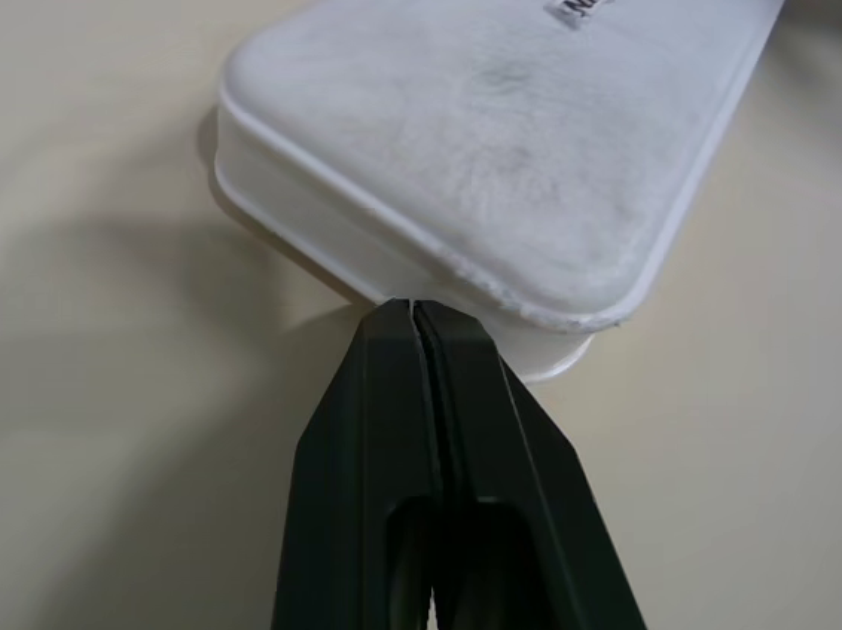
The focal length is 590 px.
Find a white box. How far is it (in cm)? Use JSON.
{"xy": [482, 130], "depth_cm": 10.4}
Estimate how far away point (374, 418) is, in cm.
6.4
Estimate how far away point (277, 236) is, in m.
0.125
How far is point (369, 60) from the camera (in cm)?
10.9
